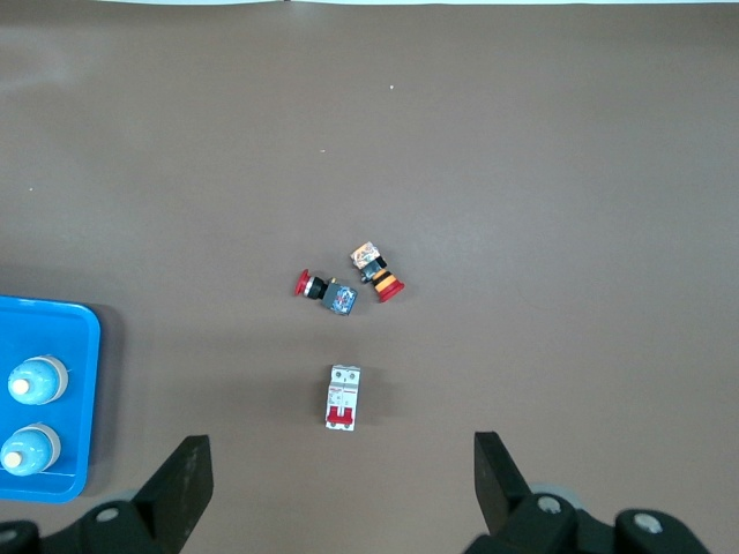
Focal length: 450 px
The maximum extent of the white breaker is roughly 78 mm.
For the white breaker, the width is 37 mm.
The white breaker appears at a camera distance of 544 mm.
